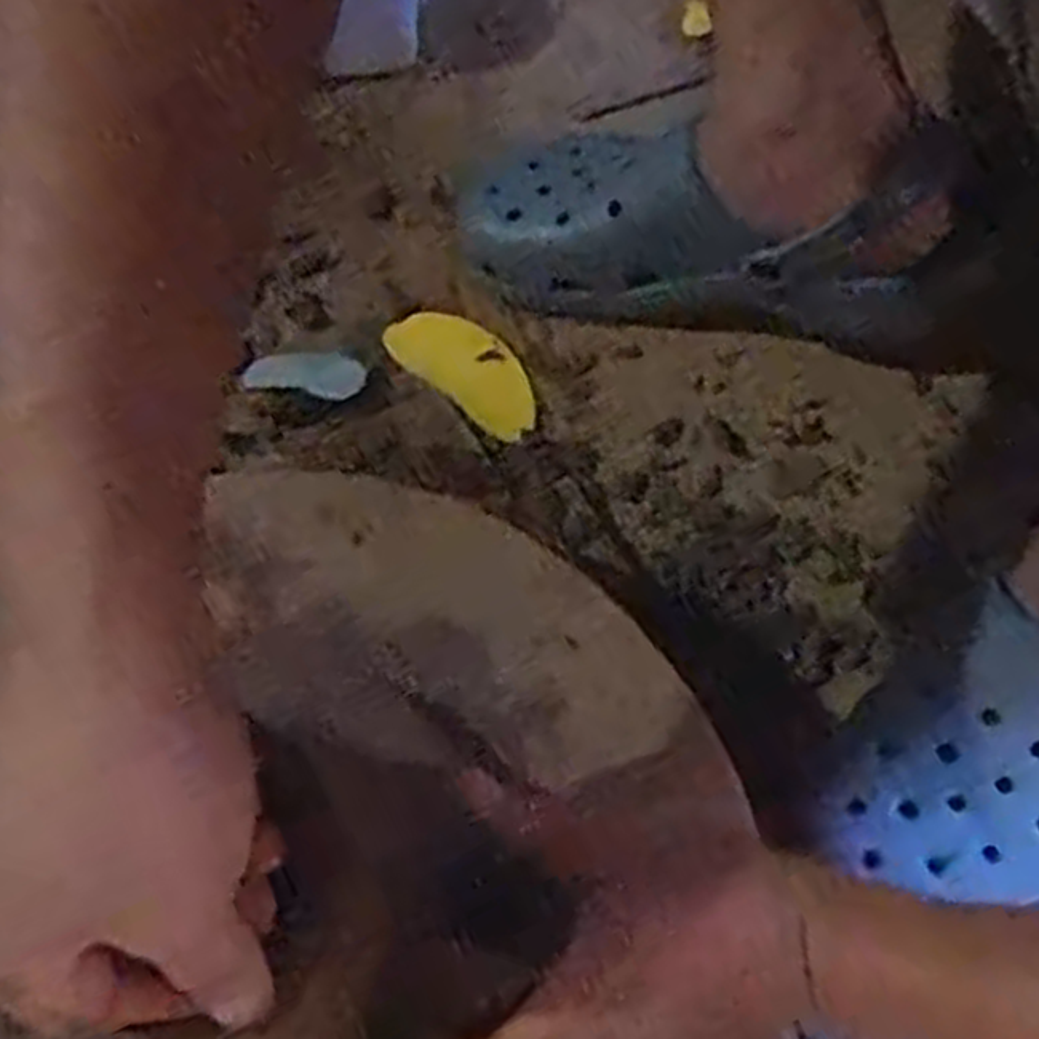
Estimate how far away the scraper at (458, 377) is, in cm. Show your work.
Edge pixels: (397, 321), (535, 429)
Actual size ~ 10.0 cm
Apparent size = sqrt((535 - 397)**2 + (429 - 321)**2) = 175 px
Focal length ~ 1200 px
Depth = focal length * actual size / apparent size = 1200 * 10.0 / 175 = 68.6 cm
